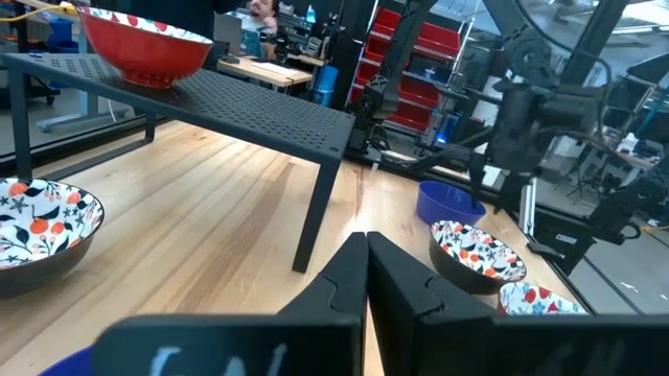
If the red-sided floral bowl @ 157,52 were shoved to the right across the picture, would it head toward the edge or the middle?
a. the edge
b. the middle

b.

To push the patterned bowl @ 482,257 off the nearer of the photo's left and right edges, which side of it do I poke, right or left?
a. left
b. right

a.

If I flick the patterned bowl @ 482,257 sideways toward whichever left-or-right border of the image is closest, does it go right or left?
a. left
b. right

b.

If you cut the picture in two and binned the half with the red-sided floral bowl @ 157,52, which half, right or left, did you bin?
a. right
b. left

b.

